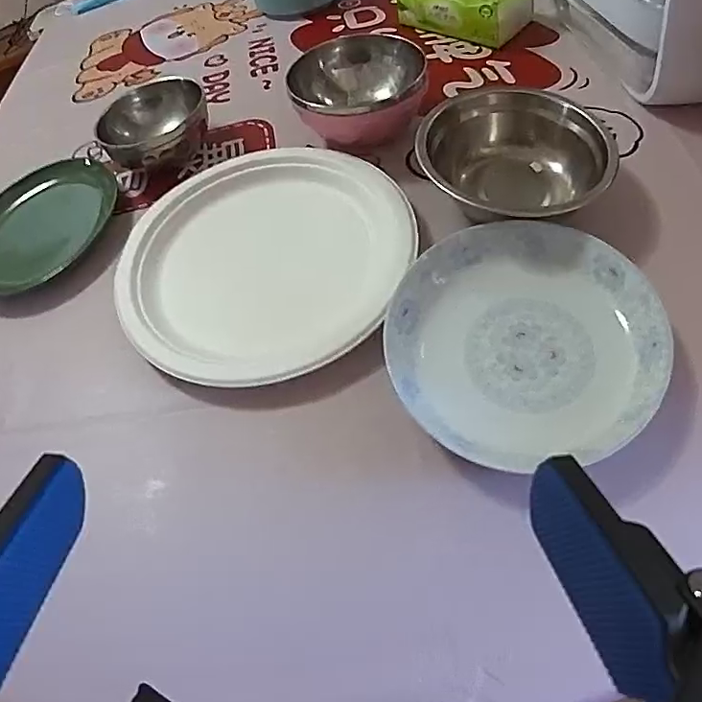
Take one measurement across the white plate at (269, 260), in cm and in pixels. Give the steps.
True size ≈ 22.8 cm
Edges: (127, 336), (404, 197)
Size in pixels = √((404 - 127)² + (336 - 197)²) = 310 px
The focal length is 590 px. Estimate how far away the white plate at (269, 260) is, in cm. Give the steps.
Depth = focal length · true size / size in pixels = 590 · 22.8 / 310 = 43.4 cm
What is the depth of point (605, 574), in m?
0.08
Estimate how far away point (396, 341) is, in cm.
35.1
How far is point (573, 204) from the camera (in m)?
0.36
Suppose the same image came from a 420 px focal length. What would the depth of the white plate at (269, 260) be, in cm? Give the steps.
Depth = focal length · true size / size in pixels = 420 · 22.8 / 310 = 30.9 cm
